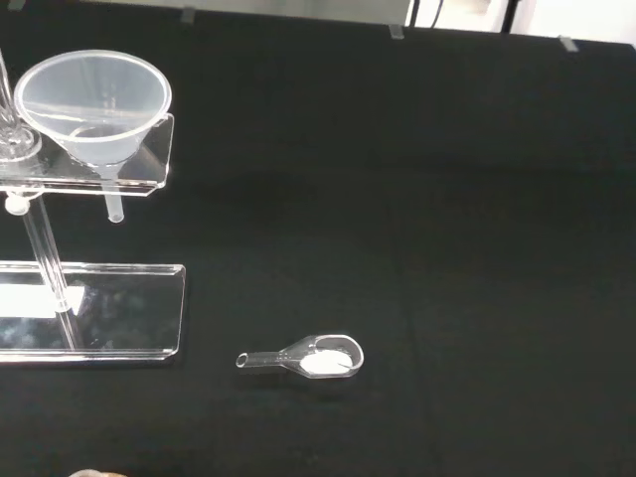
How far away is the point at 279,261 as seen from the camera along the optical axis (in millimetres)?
596

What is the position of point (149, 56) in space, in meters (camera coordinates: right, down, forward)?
(-0.227, -0.244, 0.810)

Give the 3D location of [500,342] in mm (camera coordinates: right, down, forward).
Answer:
(166, 95, 564)

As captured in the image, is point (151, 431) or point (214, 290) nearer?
point (151, 431)

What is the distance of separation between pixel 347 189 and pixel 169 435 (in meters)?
0.33

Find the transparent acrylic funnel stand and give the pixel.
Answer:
(90, 179)

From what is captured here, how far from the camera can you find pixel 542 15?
1263mm

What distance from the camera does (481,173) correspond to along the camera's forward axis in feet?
2.39

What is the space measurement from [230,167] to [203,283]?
0.17 metres

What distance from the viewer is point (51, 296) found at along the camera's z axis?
506mm

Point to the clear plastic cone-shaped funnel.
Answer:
(92, 104)

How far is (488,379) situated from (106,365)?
1.063ft

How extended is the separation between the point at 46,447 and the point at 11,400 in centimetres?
5.0

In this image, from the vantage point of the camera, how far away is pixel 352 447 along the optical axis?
0.48 m

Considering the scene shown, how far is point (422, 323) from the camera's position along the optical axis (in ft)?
1.86

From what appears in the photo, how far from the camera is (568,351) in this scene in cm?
56.6

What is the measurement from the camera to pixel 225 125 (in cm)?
73.1

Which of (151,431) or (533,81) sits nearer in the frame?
(151,431)

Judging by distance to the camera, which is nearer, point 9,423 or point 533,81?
point 9,423
